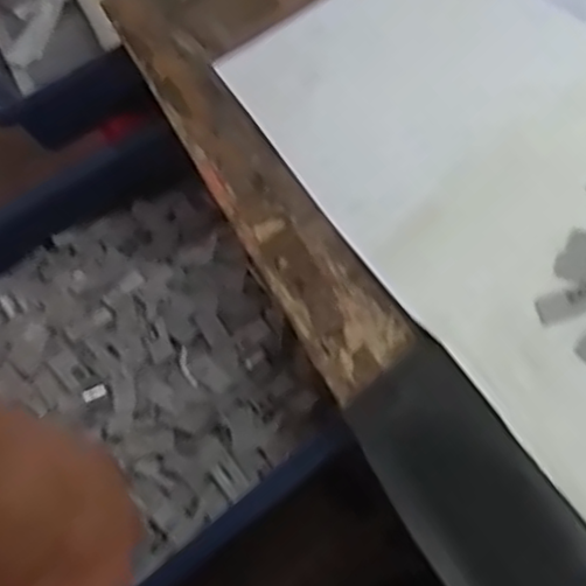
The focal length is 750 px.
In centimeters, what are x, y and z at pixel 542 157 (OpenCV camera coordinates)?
(13.4, -7.2, 38.9)

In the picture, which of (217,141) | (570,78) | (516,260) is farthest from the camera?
(217,141)

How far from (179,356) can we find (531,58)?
11.74 inches

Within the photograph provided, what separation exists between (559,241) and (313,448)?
0.192 m

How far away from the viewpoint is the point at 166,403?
51.6cm

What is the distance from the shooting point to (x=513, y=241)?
1.224 feet

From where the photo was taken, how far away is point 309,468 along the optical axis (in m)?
0.467

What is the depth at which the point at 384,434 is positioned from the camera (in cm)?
34.5

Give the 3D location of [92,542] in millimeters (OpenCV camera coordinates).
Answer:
(-36, 45, 169)

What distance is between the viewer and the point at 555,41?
0.421 meters

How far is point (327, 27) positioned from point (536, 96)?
0.142m

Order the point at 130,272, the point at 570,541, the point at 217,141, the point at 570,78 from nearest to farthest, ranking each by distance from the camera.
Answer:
the point at 570,541
the point at 570,78
the point at 217,141
the point at 130,272

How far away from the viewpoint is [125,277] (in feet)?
1.862

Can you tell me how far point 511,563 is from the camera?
312 mm

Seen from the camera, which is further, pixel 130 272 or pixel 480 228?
pixel 130 272

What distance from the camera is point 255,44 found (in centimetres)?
47.4

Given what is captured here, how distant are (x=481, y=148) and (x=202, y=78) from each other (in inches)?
7.40

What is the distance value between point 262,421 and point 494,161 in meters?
0.223

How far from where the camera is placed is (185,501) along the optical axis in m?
0.513

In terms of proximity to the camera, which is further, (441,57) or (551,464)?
(441,57)

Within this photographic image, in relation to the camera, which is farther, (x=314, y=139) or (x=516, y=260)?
(x=314, y=139)

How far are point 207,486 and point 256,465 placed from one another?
31 mm

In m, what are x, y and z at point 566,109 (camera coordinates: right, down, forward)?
(0.153, -0.102, 0.398)
